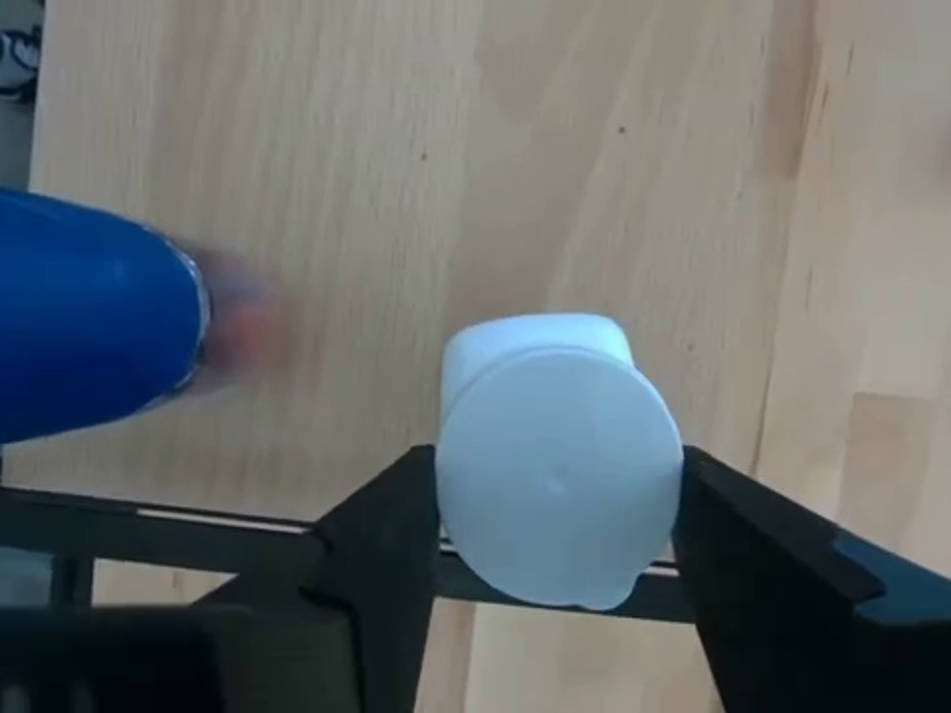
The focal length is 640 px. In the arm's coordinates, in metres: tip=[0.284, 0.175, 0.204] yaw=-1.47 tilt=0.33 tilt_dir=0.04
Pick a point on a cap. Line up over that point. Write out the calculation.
Cap: pixel (664, 519)
Where the gripper would land: (564, 471)
Gap right in the image: about 0.014 m
Gap up in the image: about -0.004 m
Image right, in the arm's axes = (cos(yaw), sin(yaw)) = (cos(-1.47), sin(-1.47)) = (0.101, -0.995)
Image up, in the arm's axes = (-sin(yaw), cos(yaw)) = (0.995, 0.101)
Move = gap right * image right + gap up * image up = 0.014 * (0.101, -0.995) + (-0.004) * (0.995, 0.101) = (-0.003, -0.014) m
Target = tip + move = (0.284, 0.175) + (-0.003, -0.014) = (0.281, 0.161) m
Length of the move = sqrt((-0.003)^2 + (-0.014)^2) = 0.014 m
Lined up before moving (within 0.02 m)? 0.014 < 0.02, so yes
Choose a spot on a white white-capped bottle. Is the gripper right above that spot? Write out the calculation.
White white-capped bottle: pixel (555, 466)
Where the gripper would land: (564, 471)
Gap right in the image: about -0.003 m
Gap up in the image: about 0.003 m
Image right, in the arm's axes = (cos(yaw), sin(yaw)) = (cos(-1.47), sin(-1.47)) = (0.101, -0.995)
Image up, in the arm's axes = (-sin(yaw), cos(yaw)) = (0.995, 0.101)
Move = gap right * image right + gap up * image up = -0.003 * (0.101, -0.995) + 0.003 * (0.995, 0.101) = (0.003, 0.003) m
Target = tip + move = (0.284, 0.175) + (0.003, 0.003) = (0.287, 0.178) m
Length of the move = sqrt(0.003^2 + 0.003^2) = 0.004 m
Lined up (within 0.02 m)? 0.004 < 0.02, so yes
